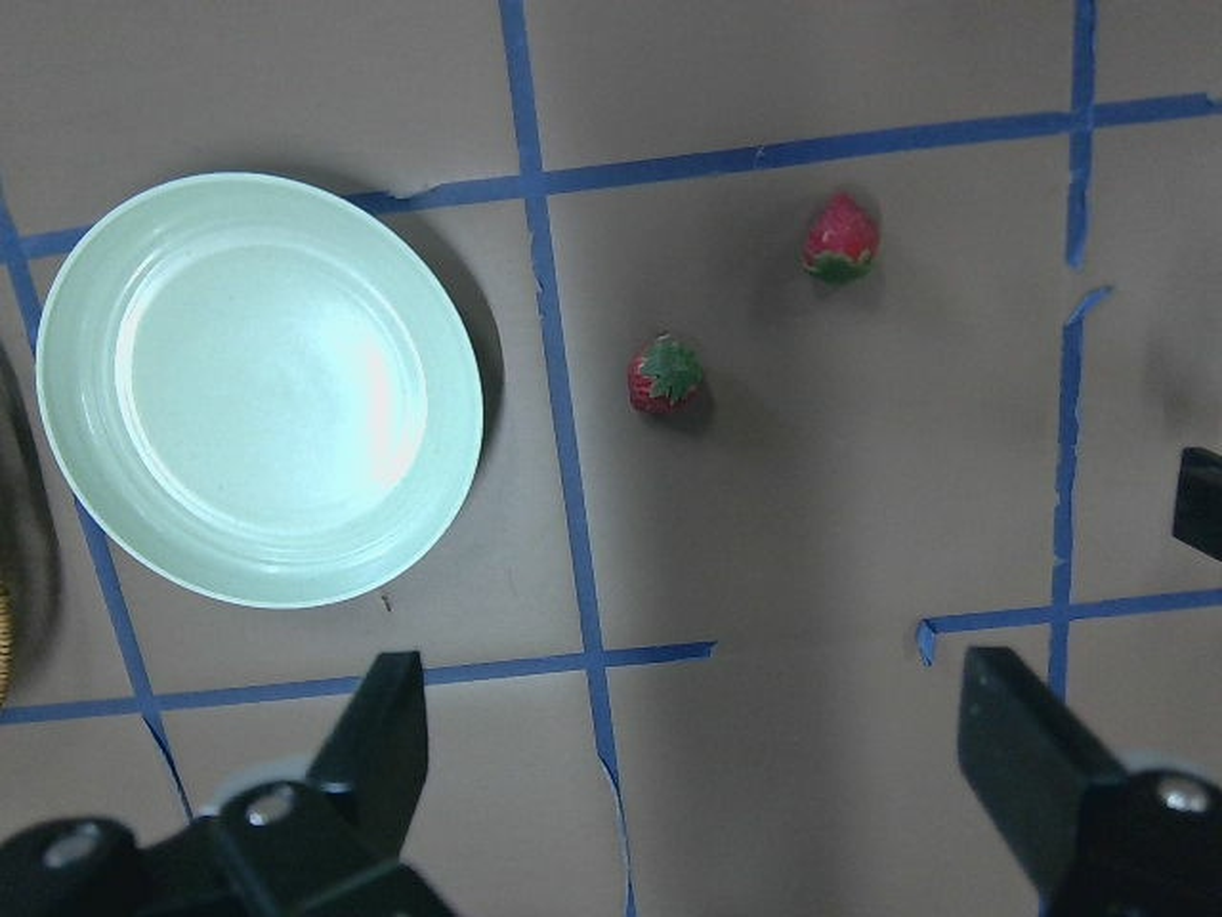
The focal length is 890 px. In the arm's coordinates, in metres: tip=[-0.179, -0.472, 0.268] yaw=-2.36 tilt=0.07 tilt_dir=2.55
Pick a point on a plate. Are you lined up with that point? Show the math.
Plate: at (260, 405)
Spot straight below the gripper: (657, 396)
Gap right in the image ≈ -0.182 m
Gap up in the image ≈ -0.006 m
Image right, in the arm's axes = (cos(yaw), sin(yaw)) = (cos(-2.36), sin(-2.36)) = (-0.710, -0.704)
Image up, in the arm's axes = (-sin(yaw), cos(yaw)) = (0.704, -0.710)
Move = gap right × image right + gap up × image up = -0.182 × (-0.710, -0.704) + (-0.006) × (0.704, -0.710) = (0.125, 0.132) m
Target = tip + move = (-0.179, -0.472) + (0.125, 0.132) = (-0.054, -0.340) m
Length of the move = √(0.125² + 0.132²) = 0.182 m
Lined up (within 0.02 m)? 0.182 ≥ 0.02, so no
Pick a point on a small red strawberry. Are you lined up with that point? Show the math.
Small red strawberry: at (842, 243)
Spot straight below the gripper: (657, 396)
Gap right in the image ≈ 0.078 m
Gap up in the image ≈ 0.063 m
Image right, in the arm's axes = (cos(yaw), sin(yaw)) = (cos(-2.36), sin(-2.36)) = (-0.710, -0.704)
Image up, in the arm's axes = (-sin(yaw), cos(yaw)) = (0.704, -0.710)
Move = gap right × image right + gap up × image up = 0.078 × (-0.710, -0.704) + 0.063 × (0.704, -0.710) = (-0.011, -0.100) m
Target = tip + move = (-0.179, -0.472) + (-0.011, -0.100) = (-0.190, -0.572) m
Length of the move = √((-0.011)² + (-0.100)²) = 0.101 m
Lined up (within 0.02 m)? 0.101 ≥ 0.02, so no
